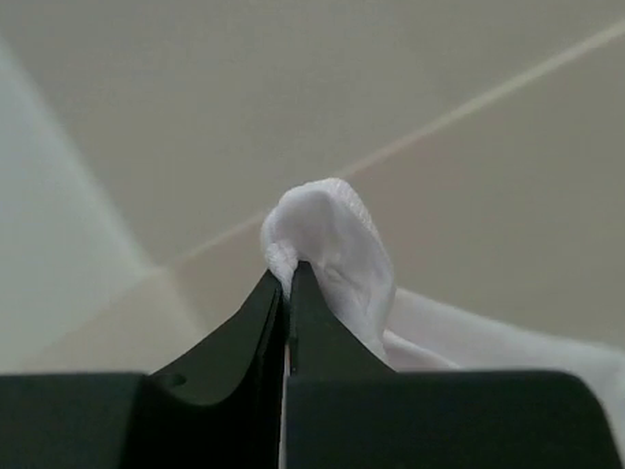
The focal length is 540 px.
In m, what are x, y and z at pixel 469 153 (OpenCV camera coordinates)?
(0.192, -0.099, 0.652)

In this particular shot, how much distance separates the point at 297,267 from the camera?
14.1cm

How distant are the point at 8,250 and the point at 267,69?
1.632 ft

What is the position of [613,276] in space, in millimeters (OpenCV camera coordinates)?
(354, 50, 634)

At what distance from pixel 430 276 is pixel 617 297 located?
0.755 feet

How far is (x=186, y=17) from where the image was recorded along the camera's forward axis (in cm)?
76.8

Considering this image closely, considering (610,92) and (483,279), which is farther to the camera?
(483,279)

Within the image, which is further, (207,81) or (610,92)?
(207,81)

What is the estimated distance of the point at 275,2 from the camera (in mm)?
695

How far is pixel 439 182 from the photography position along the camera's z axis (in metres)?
0.688

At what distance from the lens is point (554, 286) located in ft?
2.215

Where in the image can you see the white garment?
(334, 235)

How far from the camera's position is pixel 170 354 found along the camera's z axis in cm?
104.9

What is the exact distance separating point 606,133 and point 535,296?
0.227 m

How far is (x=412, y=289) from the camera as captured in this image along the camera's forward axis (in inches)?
30.70

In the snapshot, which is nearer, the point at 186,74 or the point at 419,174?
the point at 419,174

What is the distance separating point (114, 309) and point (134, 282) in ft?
0.204

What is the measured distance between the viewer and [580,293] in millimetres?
663
